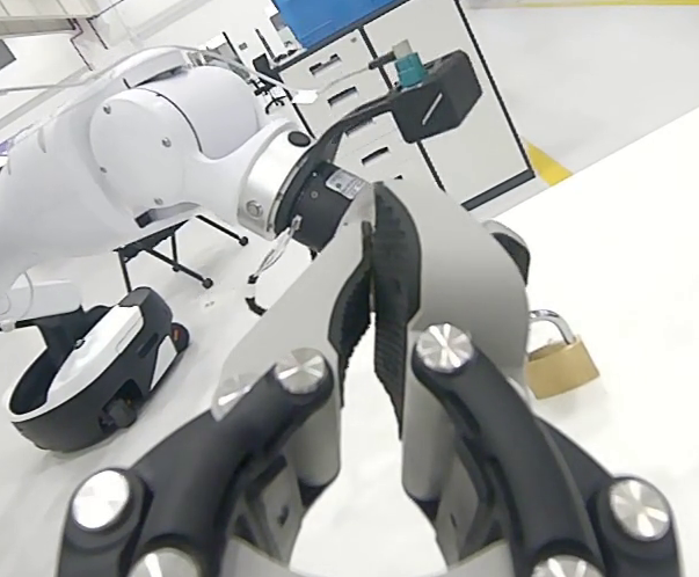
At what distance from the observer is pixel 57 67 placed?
610.8 centimetres

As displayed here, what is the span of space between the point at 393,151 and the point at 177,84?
192.2cm

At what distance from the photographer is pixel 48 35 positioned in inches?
238.23

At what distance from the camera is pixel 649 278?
1.326 feet

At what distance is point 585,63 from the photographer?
3208mm

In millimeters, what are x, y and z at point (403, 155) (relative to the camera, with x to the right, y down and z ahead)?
(230, -546, 2213)

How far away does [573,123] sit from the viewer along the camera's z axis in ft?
8.546

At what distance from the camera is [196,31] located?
234.73 inches

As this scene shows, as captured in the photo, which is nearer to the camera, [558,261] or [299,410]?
[299,410]

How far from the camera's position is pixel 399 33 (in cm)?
200.2

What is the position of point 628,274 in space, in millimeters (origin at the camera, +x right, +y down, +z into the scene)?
(214, -11, 420)

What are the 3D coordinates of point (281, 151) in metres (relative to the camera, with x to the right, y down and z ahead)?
(-0.042, -0.086, 0.336)

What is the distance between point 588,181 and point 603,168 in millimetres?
24

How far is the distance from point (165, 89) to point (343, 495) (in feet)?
0.994

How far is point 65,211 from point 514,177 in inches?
88.18

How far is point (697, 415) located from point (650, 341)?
6.7cm

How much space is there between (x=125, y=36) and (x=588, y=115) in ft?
17.903

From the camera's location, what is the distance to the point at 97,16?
20.027ft

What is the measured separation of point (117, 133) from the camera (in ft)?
1.091
